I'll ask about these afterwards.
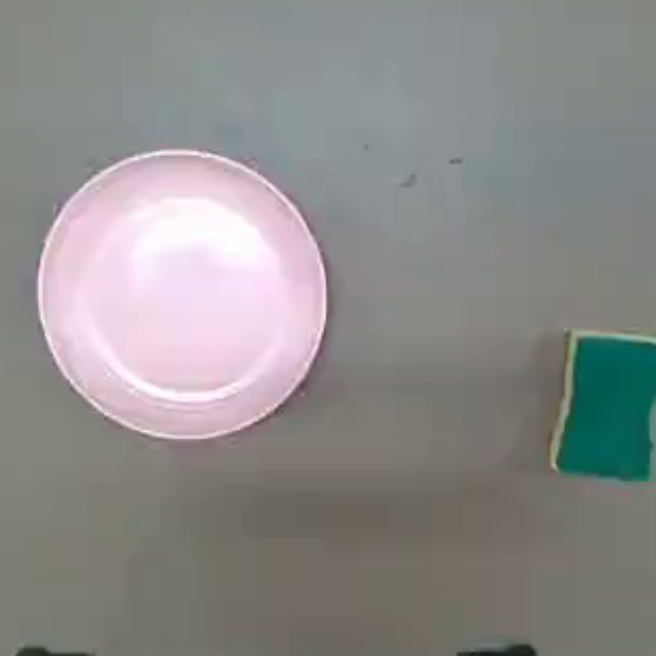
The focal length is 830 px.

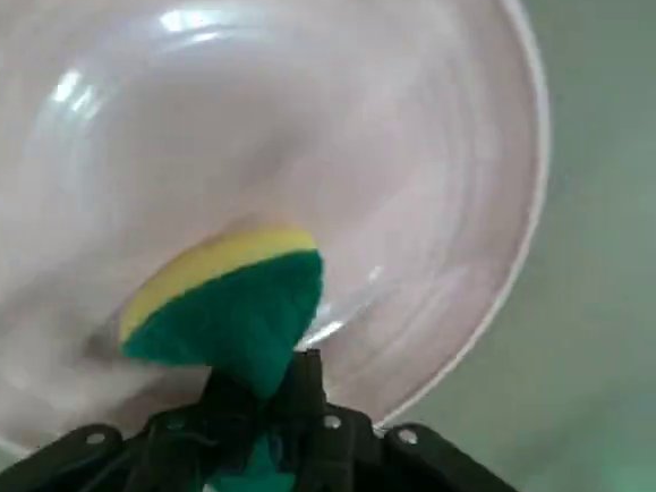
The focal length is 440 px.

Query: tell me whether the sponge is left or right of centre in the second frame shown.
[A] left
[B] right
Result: [A]
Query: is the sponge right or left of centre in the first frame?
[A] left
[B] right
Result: [B]
